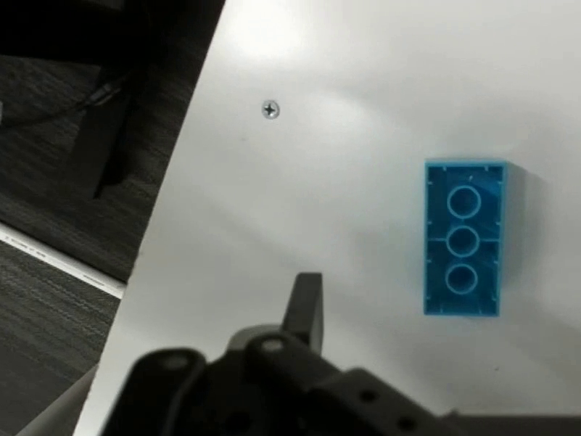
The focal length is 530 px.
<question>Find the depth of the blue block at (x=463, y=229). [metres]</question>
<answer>0.220 m</answer>
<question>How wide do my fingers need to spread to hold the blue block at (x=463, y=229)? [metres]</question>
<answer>0.031 m</answer>
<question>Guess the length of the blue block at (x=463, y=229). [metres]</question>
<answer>0.064 m</answer>
